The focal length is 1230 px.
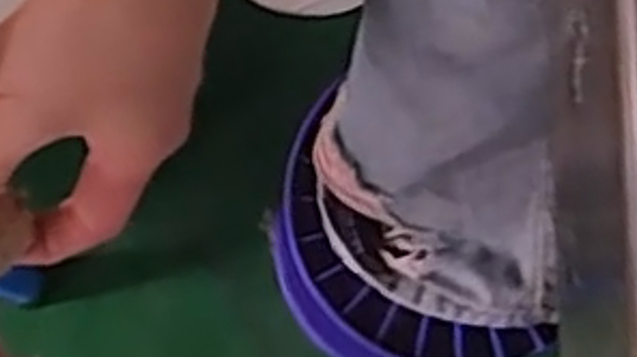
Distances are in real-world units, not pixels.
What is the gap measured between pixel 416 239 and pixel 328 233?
0.049 metres

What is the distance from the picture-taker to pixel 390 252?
26.69 inches

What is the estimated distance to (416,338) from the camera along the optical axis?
27.18 inches

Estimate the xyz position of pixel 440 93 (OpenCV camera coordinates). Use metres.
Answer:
(0.054, -0.038, 0.552)

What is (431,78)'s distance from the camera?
54.7cm

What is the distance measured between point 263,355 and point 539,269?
0.272 meters

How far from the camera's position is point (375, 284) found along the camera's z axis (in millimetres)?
670

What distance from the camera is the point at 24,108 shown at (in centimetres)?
30.0

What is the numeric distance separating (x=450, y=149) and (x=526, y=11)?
0.431 ft

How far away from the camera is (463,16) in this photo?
0.479 metres

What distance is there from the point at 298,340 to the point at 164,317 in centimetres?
9.6

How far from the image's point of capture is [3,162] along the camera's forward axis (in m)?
0.312

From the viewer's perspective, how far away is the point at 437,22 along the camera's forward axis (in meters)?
0.496

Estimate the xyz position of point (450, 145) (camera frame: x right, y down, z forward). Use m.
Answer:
(0.061, -0.015, 0.575)

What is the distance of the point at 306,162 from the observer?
2.265 feet

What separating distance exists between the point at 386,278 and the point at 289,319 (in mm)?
219

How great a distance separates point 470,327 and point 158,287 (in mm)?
266

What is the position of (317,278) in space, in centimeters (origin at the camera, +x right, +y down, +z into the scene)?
(-0.1, 5.6, 68.9)
